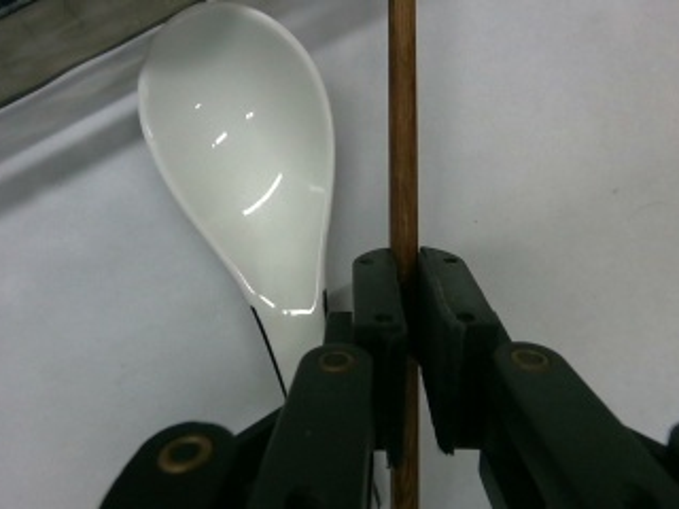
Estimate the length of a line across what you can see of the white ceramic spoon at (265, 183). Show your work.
Physical size ~ 4.0 cm
Edges: (194, 225), (334, 145)
Apparent size = sqrt((334 - 194)**2 + (225 - 145)**2) = 161 px
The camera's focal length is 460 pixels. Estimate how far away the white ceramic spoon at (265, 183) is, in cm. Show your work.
Depth = focal length * physical size / apparent size = 460 * 4.0 / 161 = 11.4 cm
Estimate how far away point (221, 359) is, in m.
0.126
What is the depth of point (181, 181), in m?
0.110
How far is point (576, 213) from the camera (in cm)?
13.2
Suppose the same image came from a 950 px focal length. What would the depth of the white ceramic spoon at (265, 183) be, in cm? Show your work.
Depth = focal length * physical size / apparent size = 950 * 4.0 / 161 = 23.6 cm
